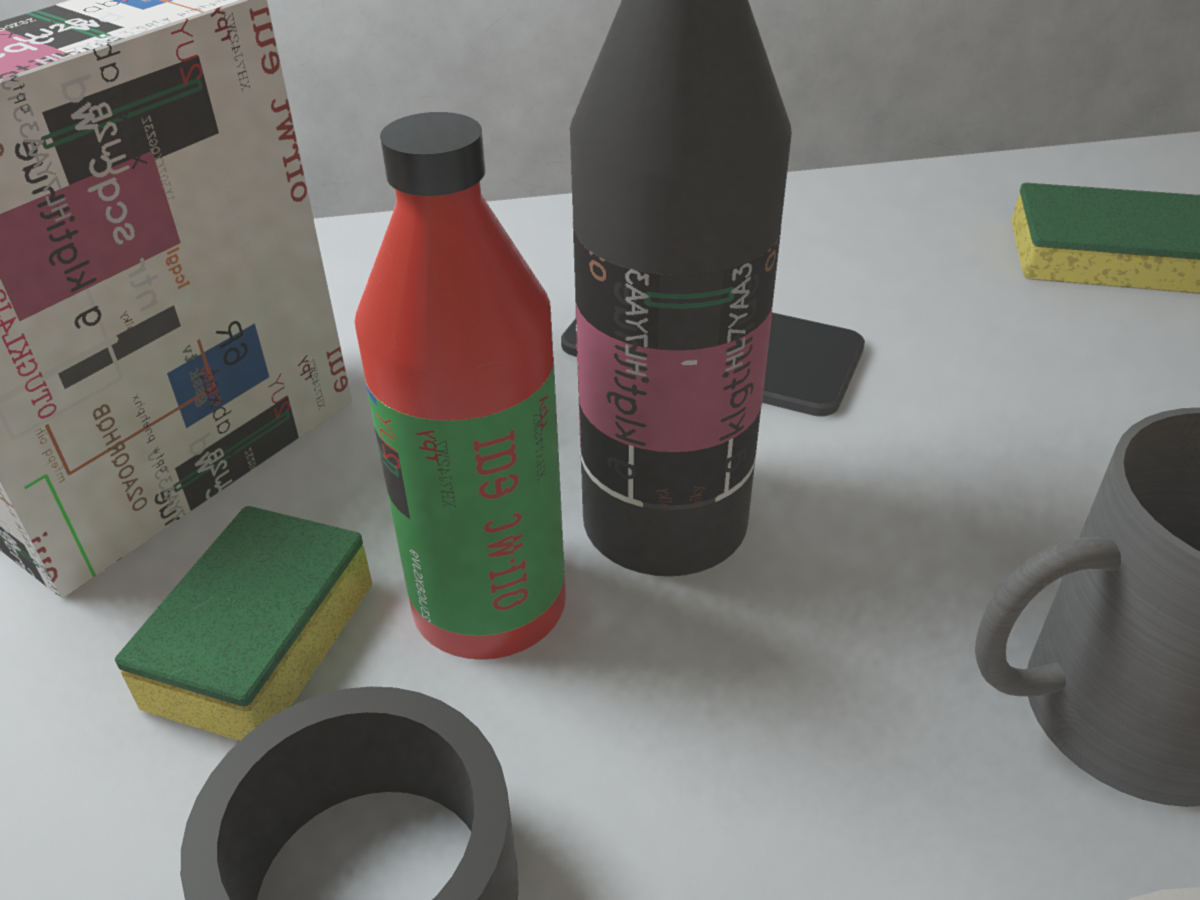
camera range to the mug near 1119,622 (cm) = 33.6
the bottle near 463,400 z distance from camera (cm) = 33.2
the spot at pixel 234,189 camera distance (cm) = 43.5
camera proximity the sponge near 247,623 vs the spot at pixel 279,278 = sponge near 247,623
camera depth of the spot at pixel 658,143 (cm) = 32.7
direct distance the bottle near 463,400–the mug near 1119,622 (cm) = 22.3
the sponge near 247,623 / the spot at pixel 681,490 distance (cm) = 17.4
